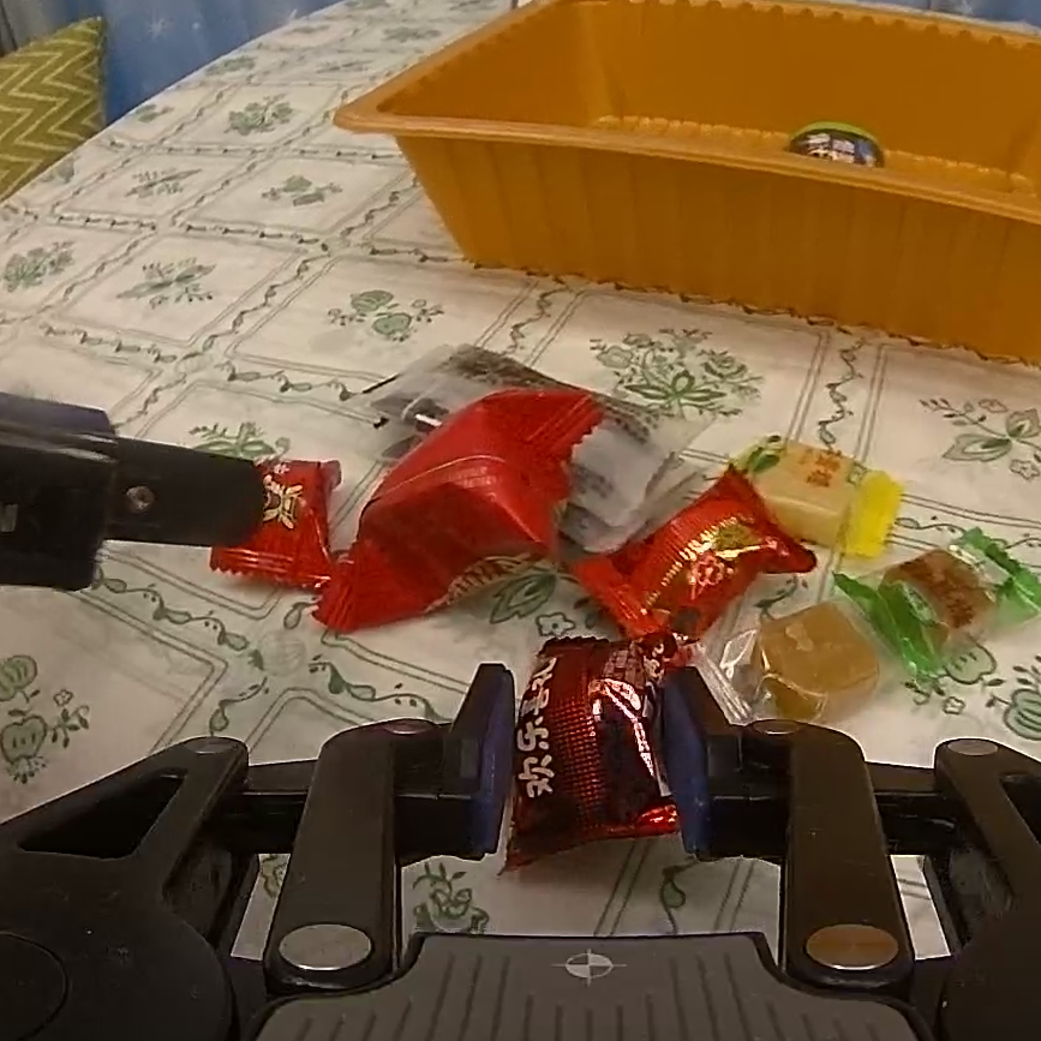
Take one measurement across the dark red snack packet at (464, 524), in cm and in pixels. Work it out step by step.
True span ≈ 3.4 cm
Edge pixels: (425, 438), (492, 585)
Apparent span = √((492 - 425)² + (585 - 438)²) = 162 px
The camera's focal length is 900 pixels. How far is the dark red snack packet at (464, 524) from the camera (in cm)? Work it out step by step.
Depth = focal length · true span / apparent span = 900 · 3.4 / 162 = 18.9 cm
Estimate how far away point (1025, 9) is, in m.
0.688
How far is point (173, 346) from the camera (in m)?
0.291
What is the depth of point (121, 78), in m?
1.085
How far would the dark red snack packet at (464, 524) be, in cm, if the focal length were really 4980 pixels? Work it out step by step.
Depth = focal length · true span / apparent span = 4980 · 3.4 / 162 = 104.5 cm
